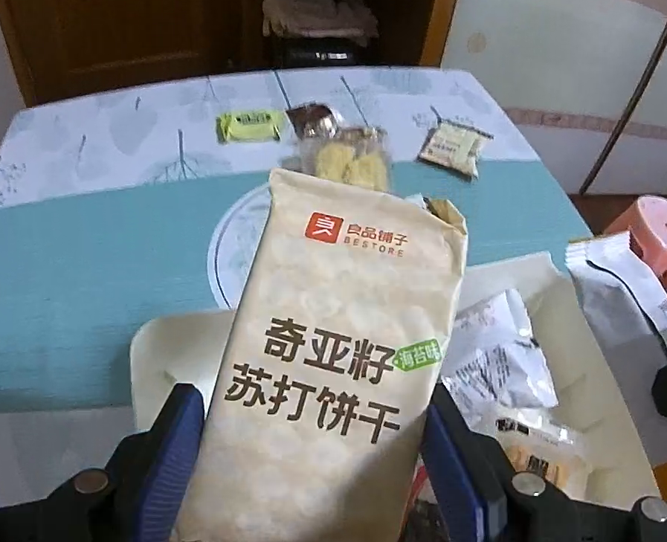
From this vantage point, how far off is the point at 124,345 in centimeters? No need to be exact. Just the number. 32
Estimate the distance between the camera and the point at 554,503. Use centimeters. No need to be exact. Just the number. 7
Tell me the distance between the camera and the point at 598,456. Use centimeters. No need to be exact. Just the number. 28
How far does the camera sit from the point at 519,291 in centimeters? No need to be exact. Just the number. 33
What's the as-the-crow-flies distance from the point at 554,503 to the point at 598,456 in centimeters? No need to be exact. Just the number. 29
which one closer to camera, the point at 392,510 or the point at 135,44? point at 392,510
